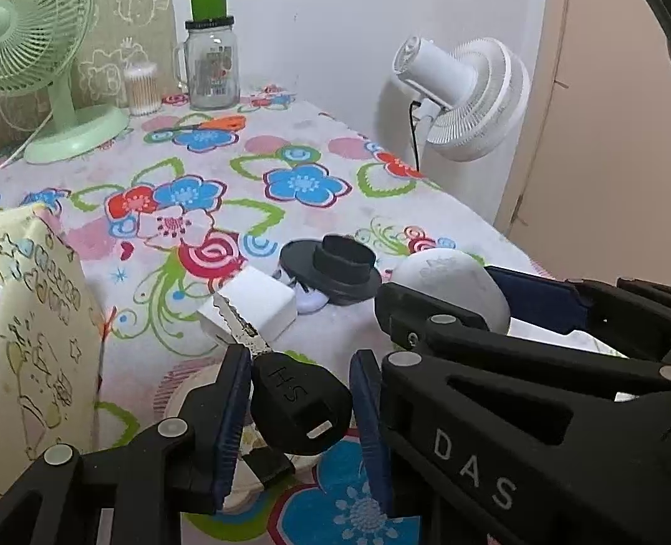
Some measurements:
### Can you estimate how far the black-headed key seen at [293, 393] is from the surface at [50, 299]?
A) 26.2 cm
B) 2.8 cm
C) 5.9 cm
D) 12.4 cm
D) 12.4 cm

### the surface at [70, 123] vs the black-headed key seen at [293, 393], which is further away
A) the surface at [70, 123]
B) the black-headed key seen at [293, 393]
A) the surface at [70, 123]

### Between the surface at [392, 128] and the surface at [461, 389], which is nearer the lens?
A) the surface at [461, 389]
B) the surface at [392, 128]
A) the surface at [461, 389]

